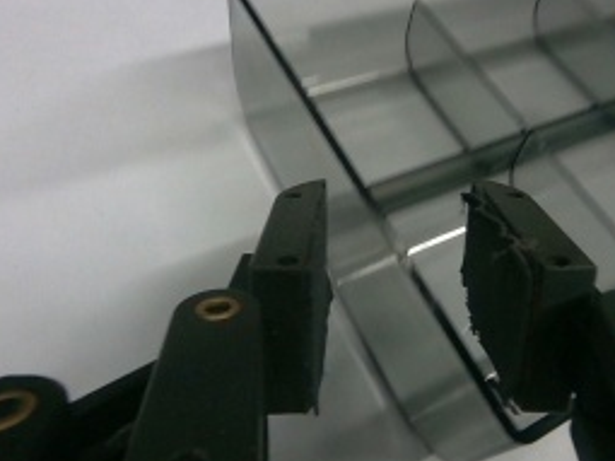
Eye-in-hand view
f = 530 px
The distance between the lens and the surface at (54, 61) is seventeen centimetres.
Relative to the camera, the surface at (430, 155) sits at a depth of sixteen centimetres.
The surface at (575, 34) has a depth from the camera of eighteen centimetres.
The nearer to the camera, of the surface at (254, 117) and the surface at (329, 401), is the surface at (329, 401).
